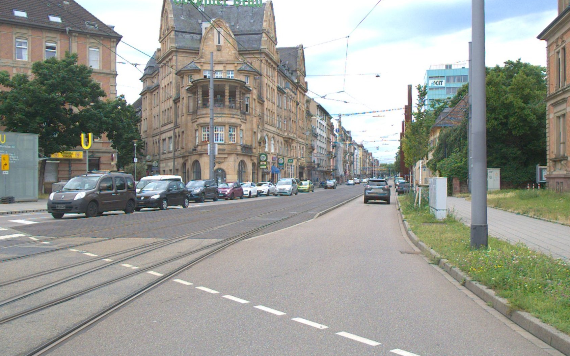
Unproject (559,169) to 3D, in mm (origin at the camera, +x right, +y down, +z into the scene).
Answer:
(17925, -567, 35445)

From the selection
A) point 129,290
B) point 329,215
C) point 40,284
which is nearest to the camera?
point 129,290

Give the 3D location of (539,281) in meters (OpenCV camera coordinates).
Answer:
(3.21, 1.25, 6.86)

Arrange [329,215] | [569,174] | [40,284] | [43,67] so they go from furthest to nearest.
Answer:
1. [43,67]
2. [569,174]
3. [329,215]
4. [40,284]

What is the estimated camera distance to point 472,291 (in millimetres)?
7658

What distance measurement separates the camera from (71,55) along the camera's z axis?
1823 inches

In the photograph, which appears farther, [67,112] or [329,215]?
[67,112]

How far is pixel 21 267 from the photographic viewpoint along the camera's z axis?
9.28m

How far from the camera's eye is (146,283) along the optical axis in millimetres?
7845

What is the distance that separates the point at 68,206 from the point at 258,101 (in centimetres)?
5597

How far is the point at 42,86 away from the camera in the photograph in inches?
1711

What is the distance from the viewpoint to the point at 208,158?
6186cm

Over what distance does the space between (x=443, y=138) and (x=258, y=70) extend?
104 feet

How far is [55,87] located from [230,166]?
22.2 metres

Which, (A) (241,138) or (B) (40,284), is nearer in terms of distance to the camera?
(B) (40,284)

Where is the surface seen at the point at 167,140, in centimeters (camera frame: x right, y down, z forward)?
(-1715, -522, 7972)

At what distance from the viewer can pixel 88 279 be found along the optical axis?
829 centimetres

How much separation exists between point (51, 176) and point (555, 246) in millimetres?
50940

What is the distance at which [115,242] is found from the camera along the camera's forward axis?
42.6 ft

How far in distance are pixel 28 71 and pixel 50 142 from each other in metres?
10.7

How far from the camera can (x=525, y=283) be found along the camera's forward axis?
6.94 metres

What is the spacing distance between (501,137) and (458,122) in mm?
17588

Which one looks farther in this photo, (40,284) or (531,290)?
(40,284)
